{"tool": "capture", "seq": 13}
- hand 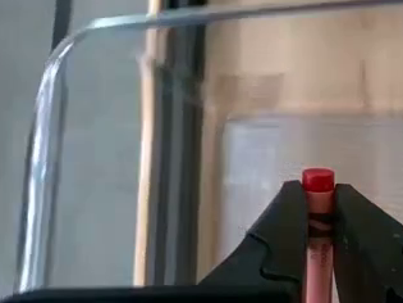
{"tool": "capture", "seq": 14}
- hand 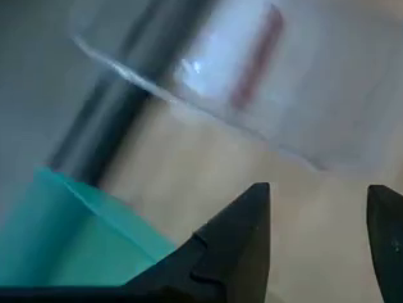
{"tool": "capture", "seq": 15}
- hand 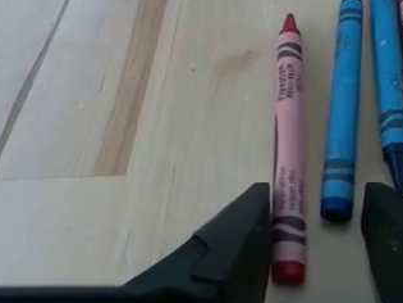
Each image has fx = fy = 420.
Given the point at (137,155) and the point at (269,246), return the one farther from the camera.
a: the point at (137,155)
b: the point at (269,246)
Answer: a
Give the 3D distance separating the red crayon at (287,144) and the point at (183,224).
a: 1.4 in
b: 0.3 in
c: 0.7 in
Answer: a
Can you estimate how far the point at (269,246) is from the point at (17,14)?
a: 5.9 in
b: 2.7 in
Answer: a
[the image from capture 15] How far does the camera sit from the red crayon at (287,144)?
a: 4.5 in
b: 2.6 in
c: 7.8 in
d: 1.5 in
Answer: a
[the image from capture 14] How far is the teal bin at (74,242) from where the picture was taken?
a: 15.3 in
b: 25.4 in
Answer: a
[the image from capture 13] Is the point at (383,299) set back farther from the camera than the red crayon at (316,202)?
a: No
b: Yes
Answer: a
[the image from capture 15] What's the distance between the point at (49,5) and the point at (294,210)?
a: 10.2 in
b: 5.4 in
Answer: b
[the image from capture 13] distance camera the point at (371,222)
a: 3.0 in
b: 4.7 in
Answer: a
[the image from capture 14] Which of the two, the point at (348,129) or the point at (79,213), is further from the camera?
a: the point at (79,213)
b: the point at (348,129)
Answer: a
